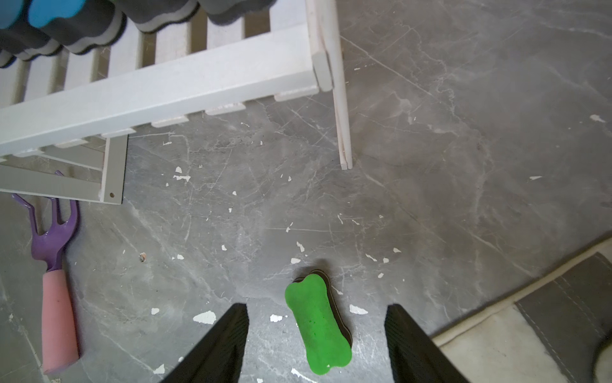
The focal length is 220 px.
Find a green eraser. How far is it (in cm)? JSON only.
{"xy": [326, 343], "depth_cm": 17.9}
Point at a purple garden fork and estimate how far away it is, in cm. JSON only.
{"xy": [60, 350], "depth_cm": 23.2}
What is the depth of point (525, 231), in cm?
18.0
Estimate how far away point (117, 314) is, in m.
0.245
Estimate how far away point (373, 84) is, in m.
0.227
